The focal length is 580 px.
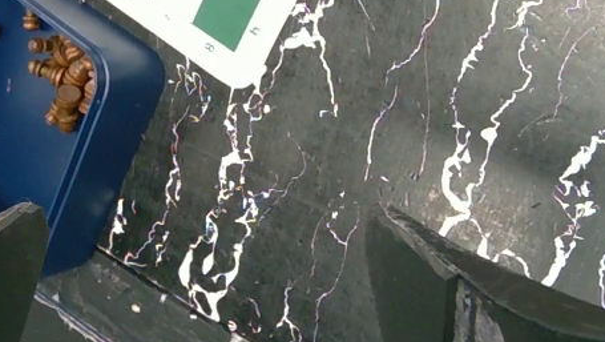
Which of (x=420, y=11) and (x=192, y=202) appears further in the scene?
(x=192, y=202)

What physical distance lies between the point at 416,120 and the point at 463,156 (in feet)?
0.096

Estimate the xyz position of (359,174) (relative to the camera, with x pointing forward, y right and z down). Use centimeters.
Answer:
(32.4, 3.0, 0.2)

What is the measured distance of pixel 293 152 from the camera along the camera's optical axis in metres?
0.338

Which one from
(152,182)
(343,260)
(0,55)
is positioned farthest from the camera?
(0,55)

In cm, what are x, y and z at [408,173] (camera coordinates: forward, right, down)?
(31.3, 5.5, 0.1)

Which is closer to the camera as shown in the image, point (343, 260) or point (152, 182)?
point (343, 260)

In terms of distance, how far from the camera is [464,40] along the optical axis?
0.956ft

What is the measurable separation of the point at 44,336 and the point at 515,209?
36.9 cm

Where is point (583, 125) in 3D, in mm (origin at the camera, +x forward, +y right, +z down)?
(277, 126, -21)

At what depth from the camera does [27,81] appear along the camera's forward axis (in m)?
0.421

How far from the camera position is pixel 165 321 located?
400 mm

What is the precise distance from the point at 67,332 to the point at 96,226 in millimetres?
103

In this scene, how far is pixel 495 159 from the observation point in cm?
29.4

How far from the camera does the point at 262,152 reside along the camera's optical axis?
34.7 cm

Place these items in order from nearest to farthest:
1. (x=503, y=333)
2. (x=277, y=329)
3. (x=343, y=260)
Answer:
(x=503, y=333) → (x=343, y=260) → (x=277, y=329)

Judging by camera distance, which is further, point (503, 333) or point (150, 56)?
point (150, 56)

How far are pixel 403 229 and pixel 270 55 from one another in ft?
0.751

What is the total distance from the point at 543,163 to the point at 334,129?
0.105m

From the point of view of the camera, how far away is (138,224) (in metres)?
0.396

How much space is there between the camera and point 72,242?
1.277 ft

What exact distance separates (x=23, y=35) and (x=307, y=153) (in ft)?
0.818

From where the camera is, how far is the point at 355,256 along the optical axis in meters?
0.332
